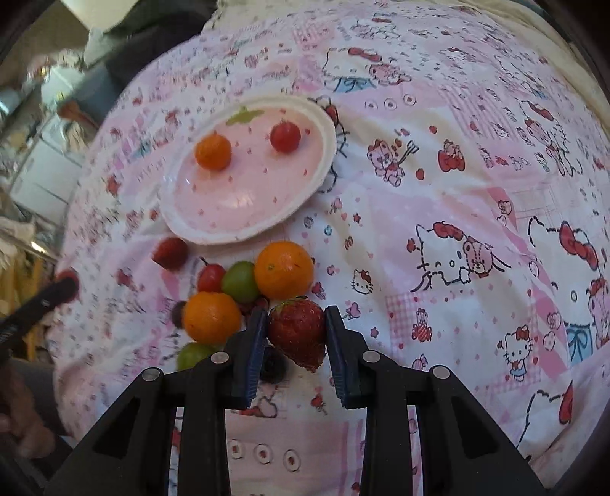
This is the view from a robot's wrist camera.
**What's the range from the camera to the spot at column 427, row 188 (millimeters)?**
roughly 173 mm

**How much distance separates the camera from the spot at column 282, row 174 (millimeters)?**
roughly 225 mm

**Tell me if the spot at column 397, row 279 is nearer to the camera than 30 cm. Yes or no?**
yes

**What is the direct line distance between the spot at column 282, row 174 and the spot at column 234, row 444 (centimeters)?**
roughly 24.4 cm

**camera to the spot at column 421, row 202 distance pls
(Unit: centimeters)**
roughly 16.8 cm

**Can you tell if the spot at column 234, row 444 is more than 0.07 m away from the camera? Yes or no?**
yes

